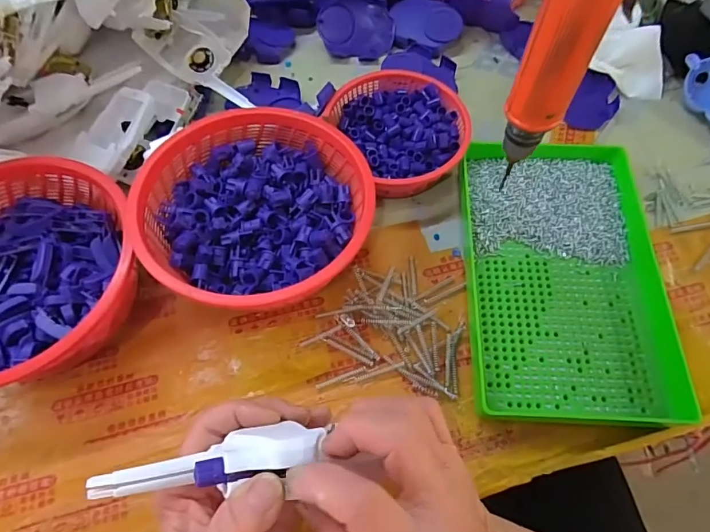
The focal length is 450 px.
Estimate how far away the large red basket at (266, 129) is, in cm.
38.1
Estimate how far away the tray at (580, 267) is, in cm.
38.1
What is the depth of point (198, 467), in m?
0.220
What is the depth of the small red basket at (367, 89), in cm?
44.0
